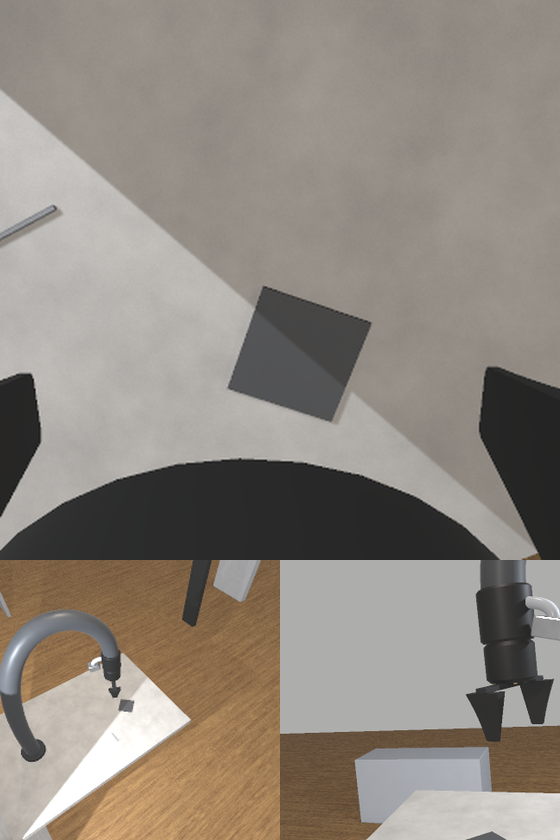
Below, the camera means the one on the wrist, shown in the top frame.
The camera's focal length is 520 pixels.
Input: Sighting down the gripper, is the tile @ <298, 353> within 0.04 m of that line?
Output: No
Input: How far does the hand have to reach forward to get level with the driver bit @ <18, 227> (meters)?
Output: Approximately 0.161 m
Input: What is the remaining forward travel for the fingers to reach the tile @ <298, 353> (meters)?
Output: Approximately 0.156 m
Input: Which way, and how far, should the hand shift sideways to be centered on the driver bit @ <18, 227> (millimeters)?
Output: Left: 129 mm
